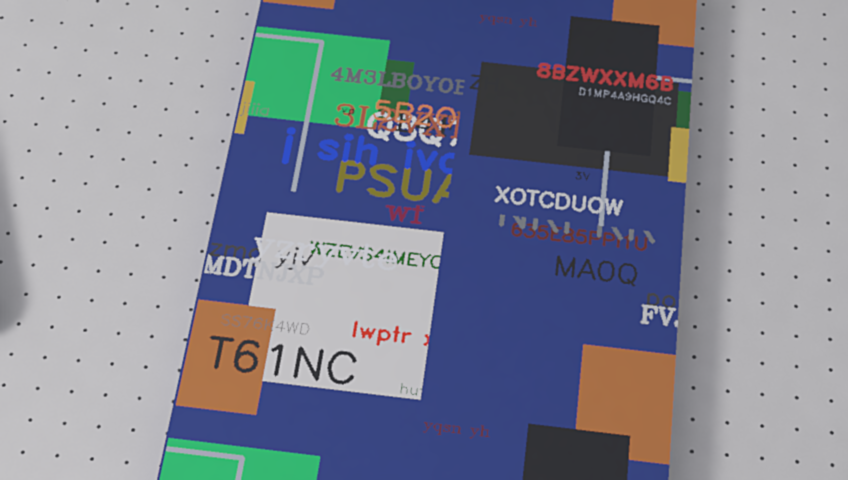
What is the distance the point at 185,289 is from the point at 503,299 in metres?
0.092

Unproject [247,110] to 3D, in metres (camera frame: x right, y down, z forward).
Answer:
(-0.053, -0.039, 0.508)

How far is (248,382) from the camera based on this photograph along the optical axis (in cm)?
46.4

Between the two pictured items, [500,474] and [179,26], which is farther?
[179,26]

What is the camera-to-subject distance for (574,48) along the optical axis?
0.520 m

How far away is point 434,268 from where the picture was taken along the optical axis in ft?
1.582

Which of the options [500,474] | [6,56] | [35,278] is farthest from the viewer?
[6,56]

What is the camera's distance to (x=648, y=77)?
0.515 metres

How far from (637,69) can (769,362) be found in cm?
10.0

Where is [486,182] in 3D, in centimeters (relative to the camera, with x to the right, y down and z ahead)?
(1.8, -1.7, 49.6)

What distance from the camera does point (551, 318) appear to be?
1.557ft

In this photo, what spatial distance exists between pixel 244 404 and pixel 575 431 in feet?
0.297

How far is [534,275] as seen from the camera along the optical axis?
48.1 cm

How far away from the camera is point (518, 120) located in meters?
0.507

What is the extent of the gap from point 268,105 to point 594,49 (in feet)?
0.333

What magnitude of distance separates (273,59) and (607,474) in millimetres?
165

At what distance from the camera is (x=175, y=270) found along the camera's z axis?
0.492 m

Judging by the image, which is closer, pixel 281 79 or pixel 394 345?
pixel 394 345

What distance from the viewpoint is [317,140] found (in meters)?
0.503

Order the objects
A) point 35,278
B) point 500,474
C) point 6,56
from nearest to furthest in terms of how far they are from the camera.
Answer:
point 500,474 < point 35,278 < point 6,56

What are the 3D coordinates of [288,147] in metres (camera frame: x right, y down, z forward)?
(-0.040, -0.027, 0.502)

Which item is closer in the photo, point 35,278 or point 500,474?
point 500,474

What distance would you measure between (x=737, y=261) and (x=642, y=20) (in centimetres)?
8.4
